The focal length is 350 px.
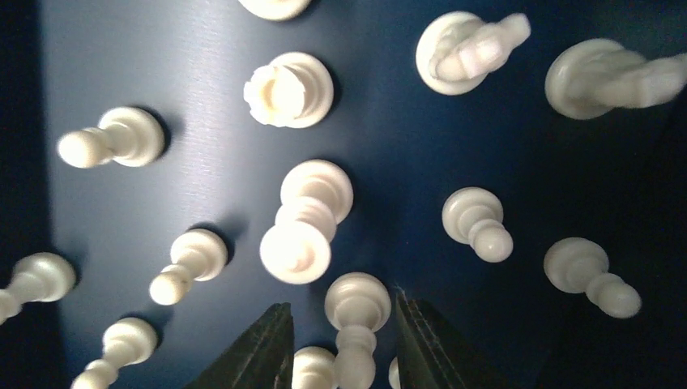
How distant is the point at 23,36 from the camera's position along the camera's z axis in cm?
8.8

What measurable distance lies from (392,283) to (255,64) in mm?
72

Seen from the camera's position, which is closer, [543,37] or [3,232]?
[543,37]

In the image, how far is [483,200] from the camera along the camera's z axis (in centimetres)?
9.0

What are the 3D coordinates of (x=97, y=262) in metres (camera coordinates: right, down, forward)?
(-0.078, 0.021, 0.108)

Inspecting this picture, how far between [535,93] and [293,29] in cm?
6.2

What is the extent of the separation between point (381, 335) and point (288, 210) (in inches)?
2.44

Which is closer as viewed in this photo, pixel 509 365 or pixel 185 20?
pixel 185 20

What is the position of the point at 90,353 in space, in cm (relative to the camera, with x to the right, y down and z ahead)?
(-8.9, 5.4, 12.0)

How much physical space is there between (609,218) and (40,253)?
0.167m

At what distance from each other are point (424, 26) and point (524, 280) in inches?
3.00

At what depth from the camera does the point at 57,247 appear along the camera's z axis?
0.351 feet

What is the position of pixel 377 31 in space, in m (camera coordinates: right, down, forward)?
(0.008, -0.040, 0.083)

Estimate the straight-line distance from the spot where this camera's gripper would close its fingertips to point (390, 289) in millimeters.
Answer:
17

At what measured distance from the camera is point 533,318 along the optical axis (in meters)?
0.106

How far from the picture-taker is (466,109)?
0.088m

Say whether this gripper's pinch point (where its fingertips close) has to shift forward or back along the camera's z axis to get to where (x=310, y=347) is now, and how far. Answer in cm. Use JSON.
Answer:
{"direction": "forward", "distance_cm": 1.8}

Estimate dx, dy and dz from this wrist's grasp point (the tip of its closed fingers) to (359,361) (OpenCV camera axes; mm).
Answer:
(1, 4, -14)

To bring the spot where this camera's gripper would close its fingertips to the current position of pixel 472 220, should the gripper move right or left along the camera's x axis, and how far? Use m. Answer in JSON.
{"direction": "right", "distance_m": 0.030}

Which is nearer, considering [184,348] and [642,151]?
[642,151]

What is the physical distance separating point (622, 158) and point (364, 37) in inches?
2.89

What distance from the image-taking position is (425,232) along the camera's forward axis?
0.099m

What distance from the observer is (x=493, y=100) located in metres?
0.087

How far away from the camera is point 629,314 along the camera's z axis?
7.7cm

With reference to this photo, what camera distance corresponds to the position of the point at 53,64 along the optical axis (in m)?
0.090
